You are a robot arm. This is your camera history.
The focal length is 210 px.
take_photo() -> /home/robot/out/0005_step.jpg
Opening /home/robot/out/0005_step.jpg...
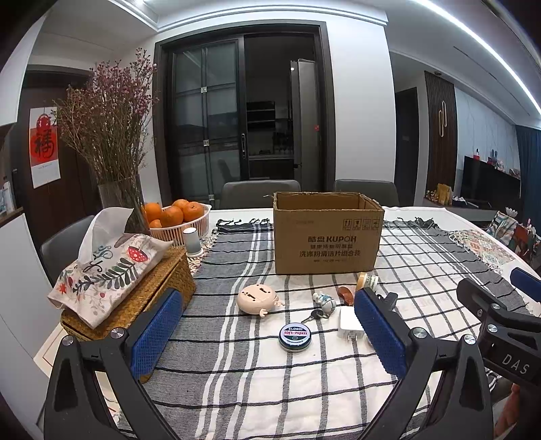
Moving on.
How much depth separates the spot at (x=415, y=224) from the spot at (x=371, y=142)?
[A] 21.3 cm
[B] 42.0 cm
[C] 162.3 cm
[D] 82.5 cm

D

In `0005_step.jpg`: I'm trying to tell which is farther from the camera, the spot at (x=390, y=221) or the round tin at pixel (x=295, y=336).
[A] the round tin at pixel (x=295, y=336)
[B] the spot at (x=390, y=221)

B

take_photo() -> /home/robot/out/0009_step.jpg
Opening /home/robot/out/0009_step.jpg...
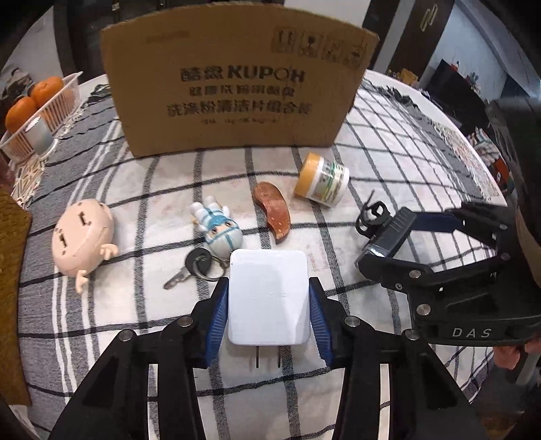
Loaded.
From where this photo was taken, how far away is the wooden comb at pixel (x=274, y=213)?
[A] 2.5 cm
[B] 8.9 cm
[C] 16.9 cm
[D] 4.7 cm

C

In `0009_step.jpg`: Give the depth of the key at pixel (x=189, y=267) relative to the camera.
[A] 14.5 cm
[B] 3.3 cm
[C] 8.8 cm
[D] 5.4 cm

A

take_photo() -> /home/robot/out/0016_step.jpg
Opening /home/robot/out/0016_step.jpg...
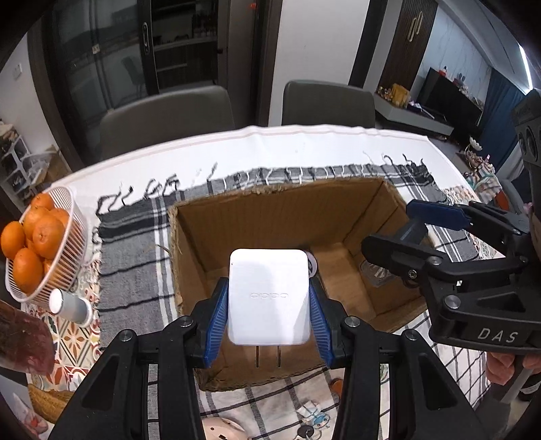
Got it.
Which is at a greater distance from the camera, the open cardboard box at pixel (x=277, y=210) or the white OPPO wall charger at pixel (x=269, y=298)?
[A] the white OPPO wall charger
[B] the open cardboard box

B

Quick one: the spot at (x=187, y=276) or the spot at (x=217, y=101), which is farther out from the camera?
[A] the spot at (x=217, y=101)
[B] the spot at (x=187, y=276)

A

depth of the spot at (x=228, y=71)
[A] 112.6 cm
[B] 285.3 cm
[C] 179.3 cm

A

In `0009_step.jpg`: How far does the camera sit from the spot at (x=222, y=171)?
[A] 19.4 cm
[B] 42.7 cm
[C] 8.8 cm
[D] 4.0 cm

A

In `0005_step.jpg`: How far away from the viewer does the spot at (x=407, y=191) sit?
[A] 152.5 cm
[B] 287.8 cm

B

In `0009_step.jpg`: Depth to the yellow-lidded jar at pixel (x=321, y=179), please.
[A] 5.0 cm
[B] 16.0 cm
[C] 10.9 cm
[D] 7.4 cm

B

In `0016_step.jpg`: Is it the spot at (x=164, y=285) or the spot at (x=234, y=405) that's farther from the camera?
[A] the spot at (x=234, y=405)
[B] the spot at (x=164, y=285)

B

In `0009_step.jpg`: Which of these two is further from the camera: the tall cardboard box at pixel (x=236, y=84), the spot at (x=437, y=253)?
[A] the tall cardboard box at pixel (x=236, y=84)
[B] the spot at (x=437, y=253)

B

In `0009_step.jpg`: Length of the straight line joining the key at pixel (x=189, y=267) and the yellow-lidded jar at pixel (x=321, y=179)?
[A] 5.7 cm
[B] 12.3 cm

B

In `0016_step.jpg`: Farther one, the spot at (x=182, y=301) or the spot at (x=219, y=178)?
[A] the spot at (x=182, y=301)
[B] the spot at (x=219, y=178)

B

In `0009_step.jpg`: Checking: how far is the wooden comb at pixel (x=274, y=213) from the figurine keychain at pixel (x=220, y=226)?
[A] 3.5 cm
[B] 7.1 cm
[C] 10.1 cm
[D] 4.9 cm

D

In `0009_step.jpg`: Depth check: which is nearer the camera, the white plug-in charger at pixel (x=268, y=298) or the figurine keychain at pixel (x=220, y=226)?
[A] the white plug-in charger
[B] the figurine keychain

A

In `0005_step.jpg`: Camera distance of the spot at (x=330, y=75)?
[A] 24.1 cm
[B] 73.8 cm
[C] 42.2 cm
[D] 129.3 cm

D

